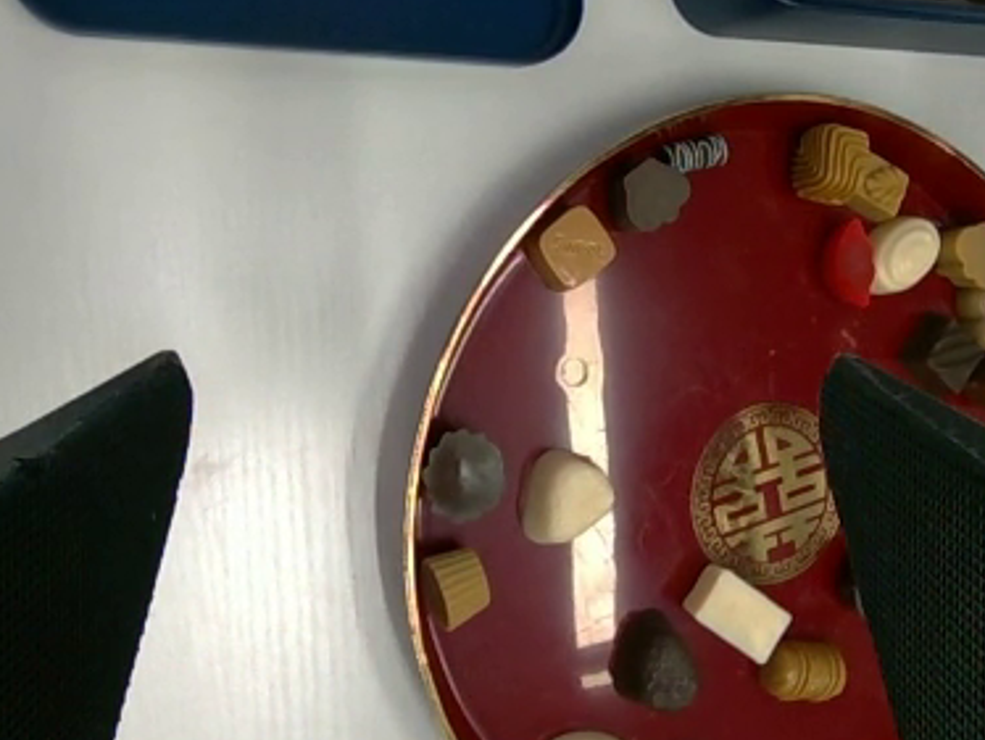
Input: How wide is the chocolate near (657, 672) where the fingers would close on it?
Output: 2.8 centimetres
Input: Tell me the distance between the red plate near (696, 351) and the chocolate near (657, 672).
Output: 11.5 centimetres
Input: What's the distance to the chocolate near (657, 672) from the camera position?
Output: 36.4 centimetres
